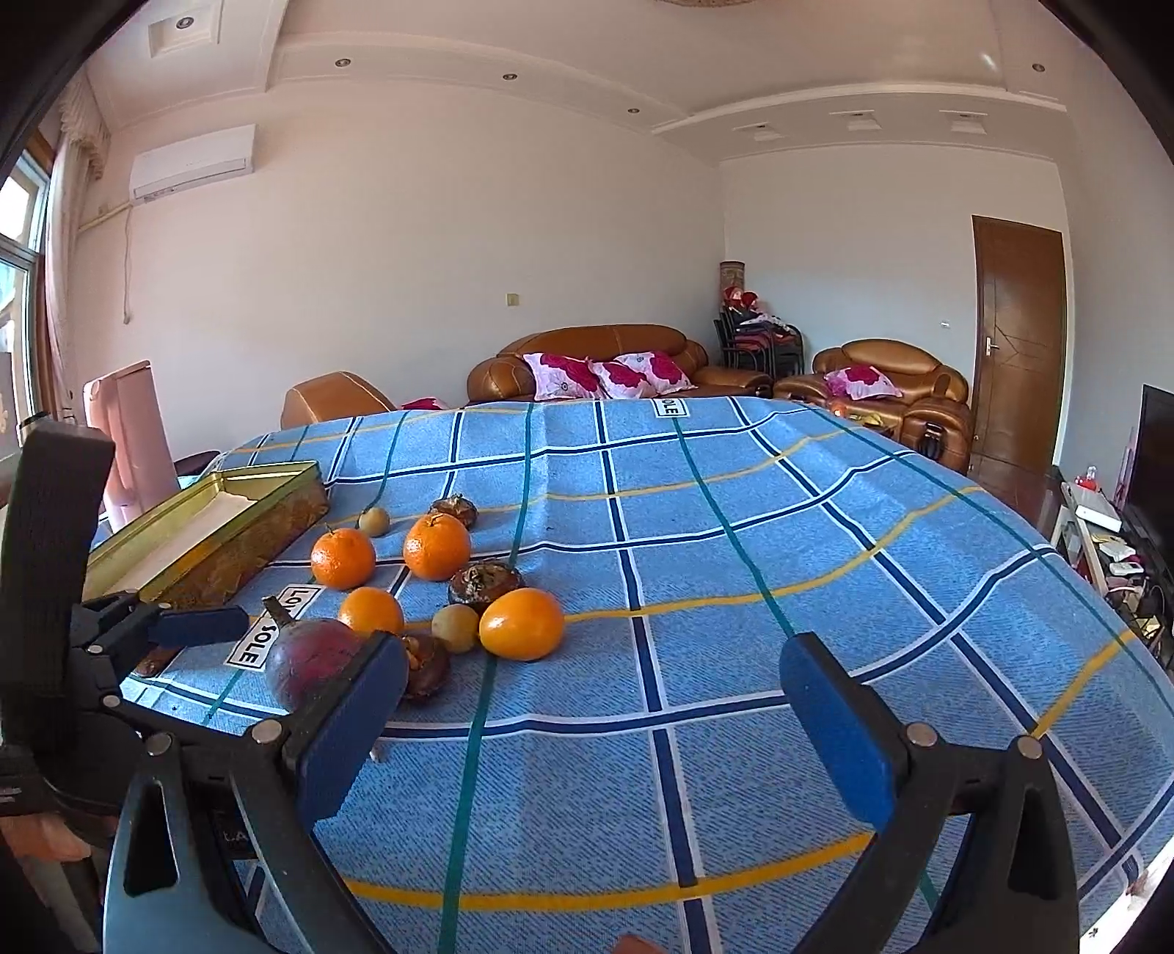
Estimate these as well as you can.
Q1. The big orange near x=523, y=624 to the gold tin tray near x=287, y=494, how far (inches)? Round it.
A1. Somewhere around 11 inches.

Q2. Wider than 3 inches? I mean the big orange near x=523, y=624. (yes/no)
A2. No.

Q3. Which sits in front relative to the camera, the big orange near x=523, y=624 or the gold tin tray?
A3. The nearer one is the big orange.

